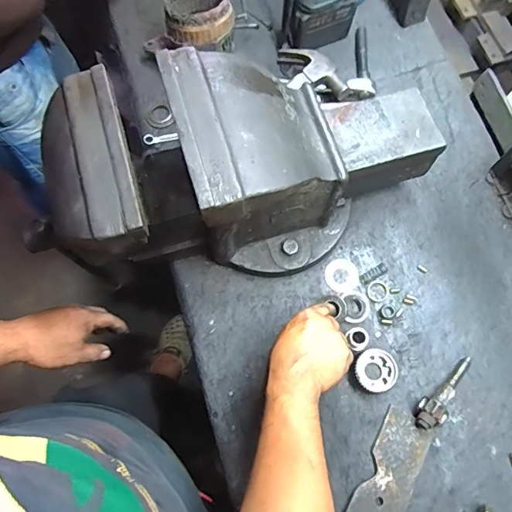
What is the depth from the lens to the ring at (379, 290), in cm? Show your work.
Opposite edges: (377, 280), (377, 302)
Physical span across the line of sight ~ 3.5 cm
Apparent span = 302 - 280 = 22 px
Focal length ~ 440 px
Distance = focal length * physical span / apparent span = 440 * 3.5 / 22 = 70.0 cm
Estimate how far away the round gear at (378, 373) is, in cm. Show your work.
Opposite edges: (375, 348), (375, 394)
Physical span across the line of sight ~ 6.6 cm
Apparent span = 394 - 348 = 46 px
Distance = focal length * physical span / apparent span = 440 * 6.6 / 46 = 63.1 cm
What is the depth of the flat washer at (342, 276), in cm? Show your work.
Opposite edges: (324, 276), (359, 276)
Physical span across the line of sight ~ 5.5 cm
Apparent span = 359 - 324 = 35 px
Distance = focal length * physical span / apparent span = 440 * 5.5 / 35 = 69.1 cm
